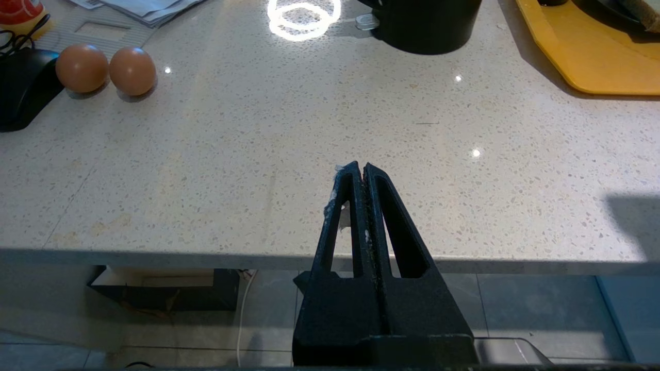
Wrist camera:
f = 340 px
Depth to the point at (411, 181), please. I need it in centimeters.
32.1cm
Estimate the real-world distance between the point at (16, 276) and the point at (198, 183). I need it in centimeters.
71.8cm
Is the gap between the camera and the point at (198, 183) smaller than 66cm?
yes
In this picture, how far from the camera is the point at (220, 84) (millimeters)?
395mm
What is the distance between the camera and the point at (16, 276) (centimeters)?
72.0cm
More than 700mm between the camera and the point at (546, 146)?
no
